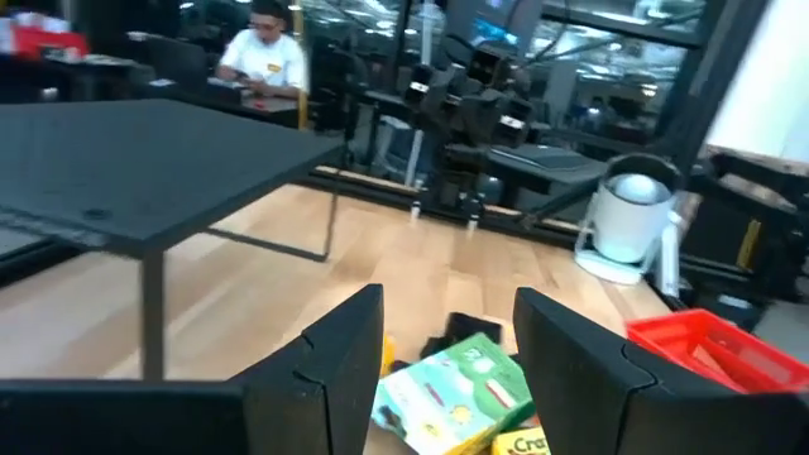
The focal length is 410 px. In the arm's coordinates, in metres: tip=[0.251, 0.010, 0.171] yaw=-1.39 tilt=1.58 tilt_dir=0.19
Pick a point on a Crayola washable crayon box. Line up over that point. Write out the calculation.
Crayola washable crayon box: at (453, 400)
Where the gripper would land: below the image
Offset right in the image ≈ 0.049 m
Offset up in the image ≈ 0.127 m
Image right, in the arm's axes = (cos(yaw), sin(yaw)) = (cos(-1.39), sin(-1.39)) = (0.180, -0.984)
Image up, in the arm's axes = (-sin(yaw), cos(yaw)) = (0.984, 0.180)
Move = offset right × image right + offset up × image up = 0.049 × (0.180, -0.984) + 0.127 × (0.984, 0.180) = (0.134, -0.025) m
New position = tip + move = (0.251, 0.010) + (0.134, -0.025) = (0.385, -0.015) m
Distance to move = √(0.134² + (-0.025)²) = 0.136 m
Already lined up (within 0.02 m)? 0.136 ≥ 0.02, so no
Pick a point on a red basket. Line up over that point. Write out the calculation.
Red basket: at (689, 336)
Where the gripper would land: below the image
Offset right in the image ≈ 0.311 m
Offset up in the image ≈ 0.265 m
Image right, in the arm's axes = (cos(yaw), sin(yaw)) = (cos(-1.39), sin(-1.39)) = (0.180, -0.984)
Image up, in the arm's axes = (-sin(yaw), cos(yaw)) = (0.984, 0.180)
Move = offset right × image right + offset up × image up = 0.311 × (0.180, -0.984) + 0.265 × (0.984, 0.180) = (0.317, -0.258) m
New position = tip + move = (0.251, 0.010) + (0.317, -0.258) = (0.568, -0.248) m
Distance to move = √(0.317² + (-0.258)²) = 0.409 m
Already lined up (within 0.02 m)? 0.409 ≥ 0.02, so no
